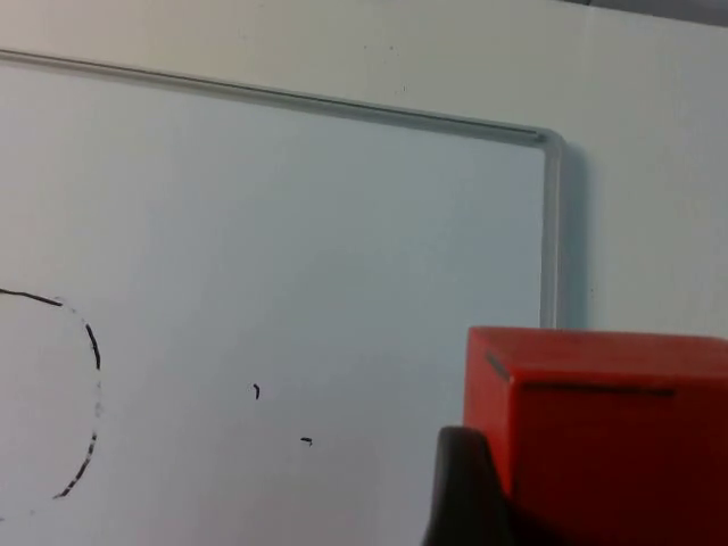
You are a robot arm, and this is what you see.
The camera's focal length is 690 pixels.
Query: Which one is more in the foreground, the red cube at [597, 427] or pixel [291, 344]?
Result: the red cube at [597, 427]
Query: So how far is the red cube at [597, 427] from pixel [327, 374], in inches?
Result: about 13.0 in
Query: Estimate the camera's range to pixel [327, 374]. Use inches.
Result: about 16.3 in
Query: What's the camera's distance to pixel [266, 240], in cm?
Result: about 44.9 cm
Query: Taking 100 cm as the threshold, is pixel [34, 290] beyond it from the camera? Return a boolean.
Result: false
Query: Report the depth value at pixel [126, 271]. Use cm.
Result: about 43.4 cm
